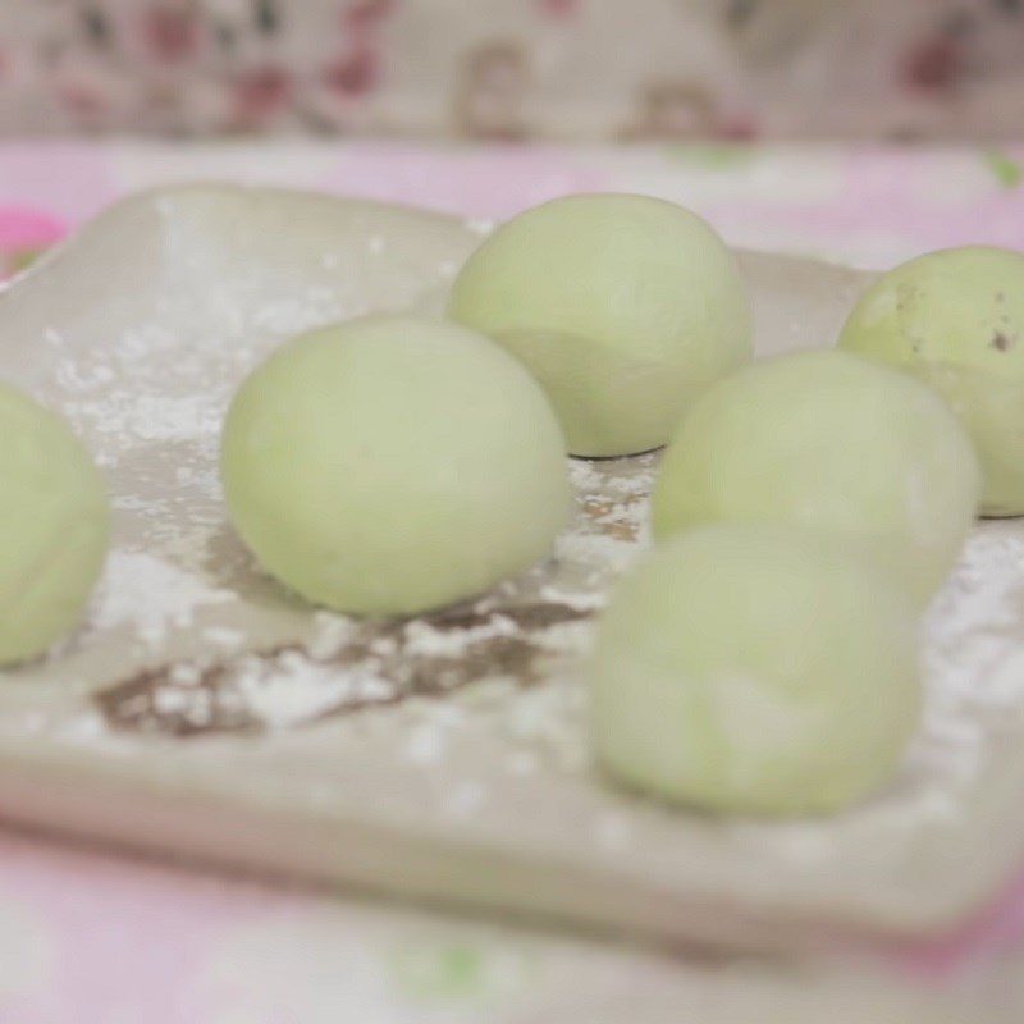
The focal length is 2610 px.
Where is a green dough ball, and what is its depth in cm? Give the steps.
Location: (393, 465)
Edges: (224, 455), (565, 475)
Size in the image = √((565 - 224)² + (475 - 455)²) = 342 px
Actual size ≈ 4.4 cm
Depth = focal length × actual size / size in the image = 2610 × 4.4 / 342 = 33.6 cm
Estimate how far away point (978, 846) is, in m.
0.285
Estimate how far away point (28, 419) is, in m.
0.332
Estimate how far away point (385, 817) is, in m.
0.290
